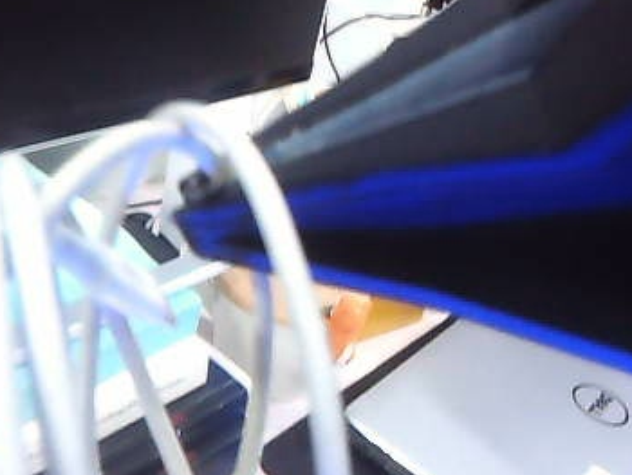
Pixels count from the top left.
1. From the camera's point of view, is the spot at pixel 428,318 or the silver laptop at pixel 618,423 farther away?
The more distant is the spot at pixel 428,318.
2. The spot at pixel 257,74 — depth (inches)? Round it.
About 19 inches from the camera.
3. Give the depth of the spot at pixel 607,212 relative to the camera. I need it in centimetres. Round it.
The spot at pixel 607,212 sits about 11 centimetres away.
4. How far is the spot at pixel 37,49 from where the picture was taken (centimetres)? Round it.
Roughly 36 centimetres.
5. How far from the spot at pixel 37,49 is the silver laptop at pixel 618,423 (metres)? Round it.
My estimate is 0.45 metres.
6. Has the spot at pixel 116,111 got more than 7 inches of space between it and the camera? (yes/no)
Yes.
